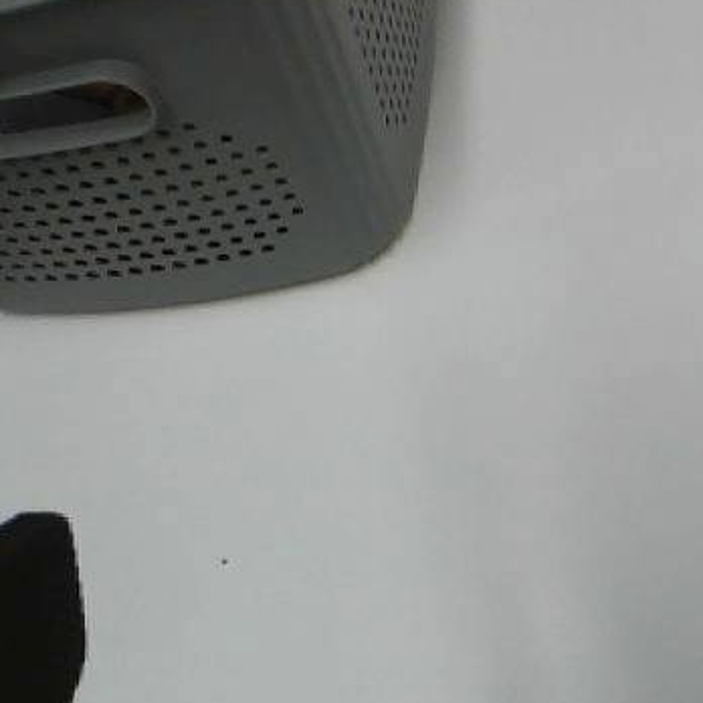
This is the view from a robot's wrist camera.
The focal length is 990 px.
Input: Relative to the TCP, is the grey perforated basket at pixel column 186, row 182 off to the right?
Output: No
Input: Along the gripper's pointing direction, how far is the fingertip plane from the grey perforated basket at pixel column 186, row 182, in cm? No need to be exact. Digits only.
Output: 29
